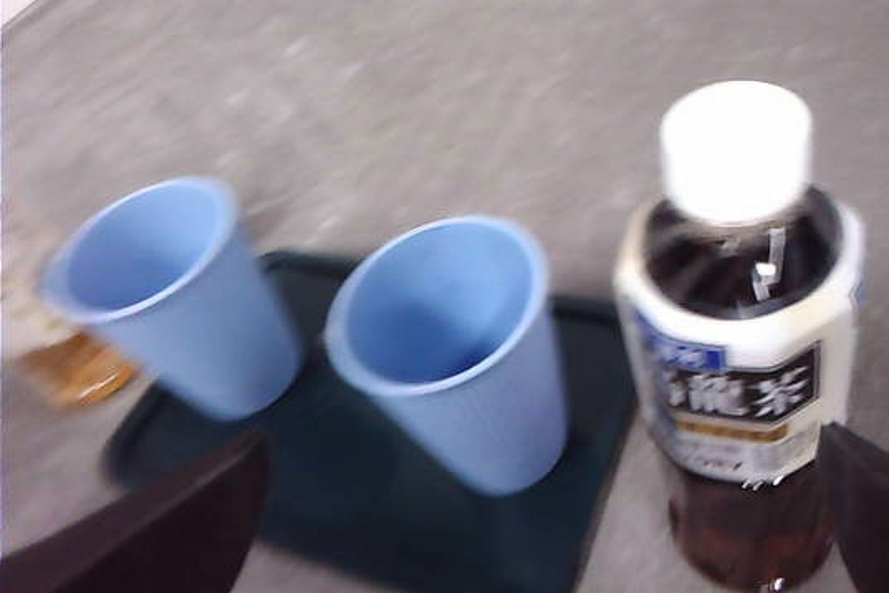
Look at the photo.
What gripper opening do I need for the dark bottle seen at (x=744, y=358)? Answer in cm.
6.1 cm
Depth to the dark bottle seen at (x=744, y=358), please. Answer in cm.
18.0 cm
